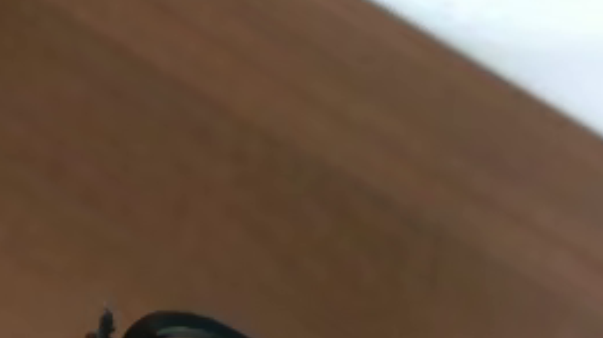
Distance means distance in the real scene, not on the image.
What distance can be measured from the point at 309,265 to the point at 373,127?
12.2cm

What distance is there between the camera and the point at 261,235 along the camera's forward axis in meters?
0.514

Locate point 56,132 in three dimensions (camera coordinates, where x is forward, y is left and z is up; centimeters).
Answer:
(47.3, 16.1, 2.4)

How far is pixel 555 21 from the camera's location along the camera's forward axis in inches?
23.07

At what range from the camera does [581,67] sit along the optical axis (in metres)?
0.616

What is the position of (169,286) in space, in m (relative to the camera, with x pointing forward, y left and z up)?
(0.476, 0.085, -0.075)

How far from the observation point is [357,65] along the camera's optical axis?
0.593 meters

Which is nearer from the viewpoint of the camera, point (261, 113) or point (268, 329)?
point (268, 329)

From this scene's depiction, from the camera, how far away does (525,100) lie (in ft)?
2.140

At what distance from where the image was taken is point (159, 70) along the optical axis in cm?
52.0

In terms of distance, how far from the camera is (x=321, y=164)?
21.69 inches

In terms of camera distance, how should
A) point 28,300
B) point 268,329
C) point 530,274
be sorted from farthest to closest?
point 530,274, point 268,329, point 28,300

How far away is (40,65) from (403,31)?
294 millimetres

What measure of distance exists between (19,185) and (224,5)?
0.209 metres

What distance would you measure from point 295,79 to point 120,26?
0.446 ft

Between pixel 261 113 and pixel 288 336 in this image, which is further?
pixel 261 113

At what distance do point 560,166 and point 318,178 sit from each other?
211 mm

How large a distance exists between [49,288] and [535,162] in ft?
1.279

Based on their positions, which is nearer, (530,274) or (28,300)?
(28,300)

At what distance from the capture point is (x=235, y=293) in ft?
1.621

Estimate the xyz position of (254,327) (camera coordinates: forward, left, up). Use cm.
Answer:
(49.2, 3.2, -10.2)

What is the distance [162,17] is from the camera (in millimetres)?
534

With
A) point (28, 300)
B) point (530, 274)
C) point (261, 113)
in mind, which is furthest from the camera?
point (530, 274)
